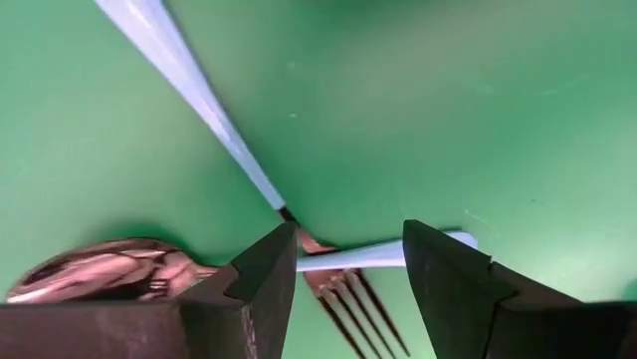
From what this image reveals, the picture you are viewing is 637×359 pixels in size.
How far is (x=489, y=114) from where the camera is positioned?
0.14 m

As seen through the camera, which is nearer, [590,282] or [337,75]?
[337,75]

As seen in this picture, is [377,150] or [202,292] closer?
[202,292]

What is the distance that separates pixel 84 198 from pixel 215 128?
0.05m

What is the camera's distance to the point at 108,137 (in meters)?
0.11

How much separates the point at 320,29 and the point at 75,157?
0.325 ft

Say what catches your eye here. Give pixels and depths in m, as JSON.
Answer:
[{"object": "fork", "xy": [200, 91], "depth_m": 0.115}, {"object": "spoon", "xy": [101, 271], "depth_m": 0.108}]

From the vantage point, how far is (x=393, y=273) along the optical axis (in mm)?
145

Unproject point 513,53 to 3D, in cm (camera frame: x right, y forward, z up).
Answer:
(8.1, 13.5, 5.5)

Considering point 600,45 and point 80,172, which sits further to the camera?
point 600,45

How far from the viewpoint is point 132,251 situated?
0.377 feet

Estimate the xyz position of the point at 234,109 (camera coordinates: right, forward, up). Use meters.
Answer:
(-0.032, 0.119, 0.027)

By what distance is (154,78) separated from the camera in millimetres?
112

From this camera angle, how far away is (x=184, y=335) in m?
0.04

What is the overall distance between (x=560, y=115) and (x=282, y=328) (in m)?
0.15

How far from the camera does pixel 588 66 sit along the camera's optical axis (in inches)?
5.60

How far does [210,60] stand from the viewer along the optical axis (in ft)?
0.38

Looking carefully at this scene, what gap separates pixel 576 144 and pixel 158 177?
183 mm
